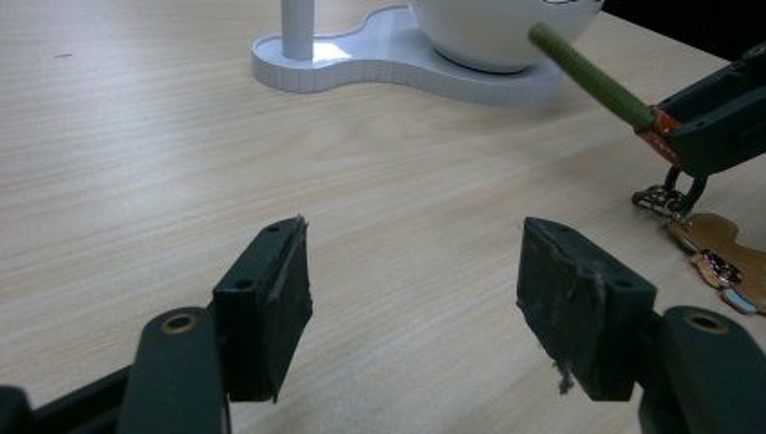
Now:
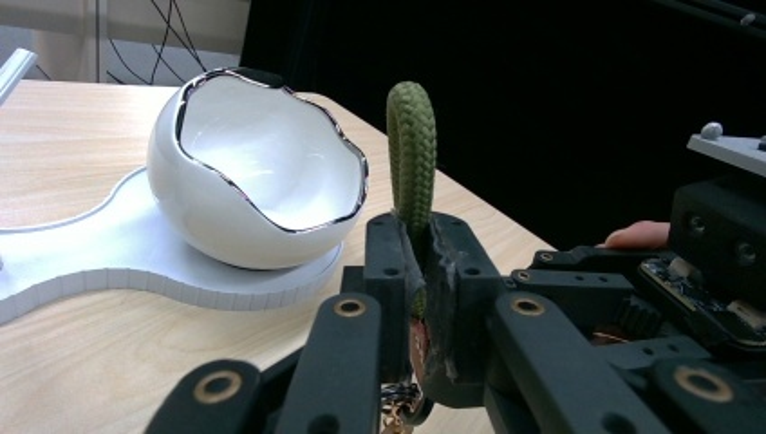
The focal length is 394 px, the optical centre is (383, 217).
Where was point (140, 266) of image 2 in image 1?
[402, 60]
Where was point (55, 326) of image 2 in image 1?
[351, 96]
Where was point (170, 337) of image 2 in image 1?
[433, 112]
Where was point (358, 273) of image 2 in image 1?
on the gripper
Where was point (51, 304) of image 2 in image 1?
[345, 85]
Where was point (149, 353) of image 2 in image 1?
[420, 118]
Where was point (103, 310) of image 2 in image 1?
[379, 91]
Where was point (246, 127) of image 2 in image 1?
out of view
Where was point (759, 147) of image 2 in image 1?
moved
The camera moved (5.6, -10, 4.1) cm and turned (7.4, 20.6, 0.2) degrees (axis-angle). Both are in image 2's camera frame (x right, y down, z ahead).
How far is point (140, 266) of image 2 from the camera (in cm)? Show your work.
Match in image 1: (402, 60)
Lens distortion: small
Without the rotation = (402, 60) rotated by (-7.4, -20.6, -0.2) degrees = (258, 111)
Parallax in y = 111 - 266 = -155 px
Pixels from centre = 111 - 217 = -106 px
Depth = (focal length · move down - pixels from centre · move ahead) / parallax = (394 · (-10) - (-106) · 4.1) / (-155) = (-3940 - (-434.6)) / (-155) = -3505.4 / (-155) = 22.6 cm
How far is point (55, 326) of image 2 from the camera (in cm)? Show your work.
Match in image 1: (351, 96)
Lens distortion: small
Without the rotation = (351, 96) rotated by (-7.4, -20.6, -0.2) degrees = (200, 142)
Parallax in y = 142 - 326 = -184 px
Pixels from centre = 142 - 217 = -75 px
Depth = (focal length · move down - pixels from centre · move ahead) / parallax = (394 · (-10) - (-75) · 4.1) / (-184) = (-3940 - (-307.5)) / (-184) = -3632.5 / (-184) = 19.7 cm
